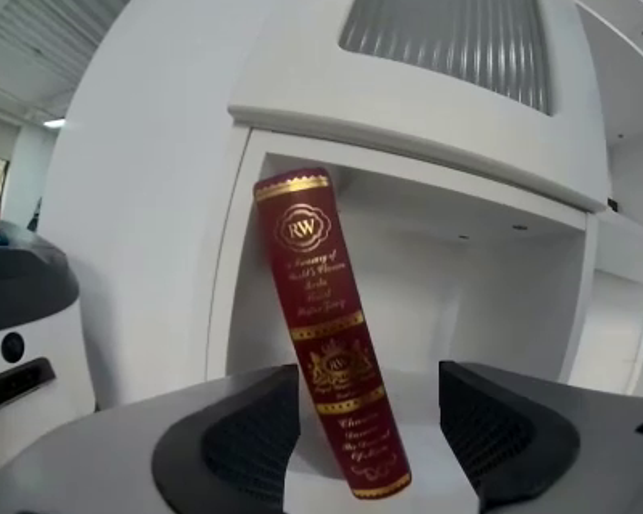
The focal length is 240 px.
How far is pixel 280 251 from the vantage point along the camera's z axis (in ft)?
0.435

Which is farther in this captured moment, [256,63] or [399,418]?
[399,418]

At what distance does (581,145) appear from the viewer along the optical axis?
11.0cm

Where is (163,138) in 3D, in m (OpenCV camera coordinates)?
(-0.379, -0.265, 0.504)

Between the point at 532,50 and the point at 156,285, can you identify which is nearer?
the point at 532,50

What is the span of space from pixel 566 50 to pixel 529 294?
0.249 m

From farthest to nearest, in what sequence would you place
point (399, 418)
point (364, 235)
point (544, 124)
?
point (364, 235)
point (399, 418)
point (544, 124)

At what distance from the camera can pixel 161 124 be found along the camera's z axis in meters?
0.507

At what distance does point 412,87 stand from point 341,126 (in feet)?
0.180

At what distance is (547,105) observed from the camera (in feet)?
0.385

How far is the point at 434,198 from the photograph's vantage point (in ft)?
0.558

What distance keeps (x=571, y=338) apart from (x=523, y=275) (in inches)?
3.56

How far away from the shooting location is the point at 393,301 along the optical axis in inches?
14.82

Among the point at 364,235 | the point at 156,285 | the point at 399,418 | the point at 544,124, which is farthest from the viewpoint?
the point at 156,285

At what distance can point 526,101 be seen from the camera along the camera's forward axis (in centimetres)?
12.1

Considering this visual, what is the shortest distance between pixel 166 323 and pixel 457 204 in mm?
581

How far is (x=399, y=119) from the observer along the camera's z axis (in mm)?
131

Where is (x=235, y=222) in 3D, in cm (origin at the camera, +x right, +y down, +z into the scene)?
(-5.8, -2.2, 16.2)

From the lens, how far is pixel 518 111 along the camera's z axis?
0.119m

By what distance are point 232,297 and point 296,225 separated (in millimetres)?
72

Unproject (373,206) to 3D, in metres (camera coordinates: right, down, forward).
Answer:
(0.057, -0.057, 0.262)

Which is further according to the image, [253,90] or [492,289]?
[492,289]

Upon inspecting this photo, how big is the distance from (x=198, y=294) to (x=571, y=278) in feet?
0.945
